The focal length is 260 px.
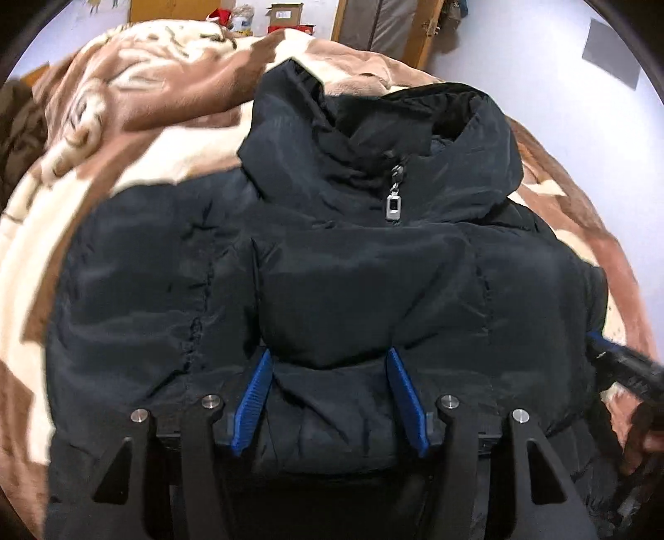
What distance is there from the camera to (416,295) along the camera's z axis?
0.375 feet

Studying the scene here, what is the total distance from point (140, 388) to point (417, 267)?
0.14 m

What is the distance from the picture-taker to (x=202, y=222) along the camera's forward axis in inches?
4.70

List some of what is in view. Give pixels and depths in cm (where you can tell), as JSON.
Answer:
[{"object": "black jacket", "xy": [332, 258], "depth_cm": 10.9}, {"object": "blanketed bed", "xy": [137, 112]}]

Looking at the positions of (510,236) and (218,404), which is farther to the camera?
(510,236)

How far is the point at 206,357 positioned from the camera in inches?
3.95

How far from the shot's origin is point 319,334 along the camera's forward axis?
0.353ft

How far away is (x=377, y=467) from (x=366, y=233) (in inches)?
3.98

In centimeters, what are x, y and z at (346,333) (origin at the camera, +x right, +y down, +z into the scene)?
(0.8, 2.1, 11.0)

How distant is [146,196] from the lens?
0.11m

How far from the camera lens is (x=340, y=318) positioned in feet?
0.36

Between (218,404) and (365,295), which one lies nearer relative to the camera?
(218,404)

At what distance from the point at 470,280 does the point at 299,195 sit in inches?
4.84

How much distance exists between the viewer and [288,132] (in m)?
0.19

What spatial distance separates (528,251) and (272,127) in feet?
0.75

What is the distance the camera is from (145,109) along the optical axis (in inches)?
10.19

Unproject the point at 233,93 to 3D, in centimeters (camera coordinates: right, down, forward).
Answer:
(-15.6, -31.5, 30.9)
